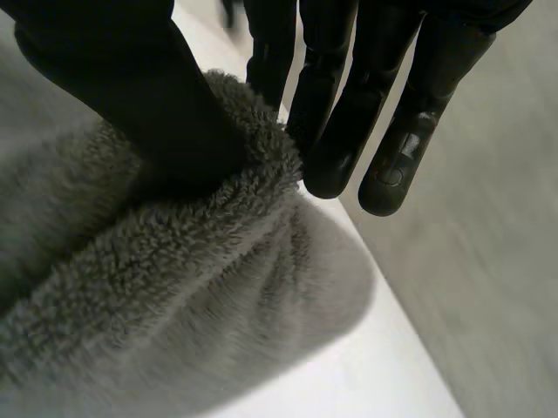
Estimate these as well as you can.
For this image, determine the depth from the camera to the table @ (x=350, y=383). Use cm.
35.4
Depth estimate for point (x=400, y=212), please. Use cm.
69.9
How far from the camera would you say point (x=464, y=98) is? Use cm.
66.7
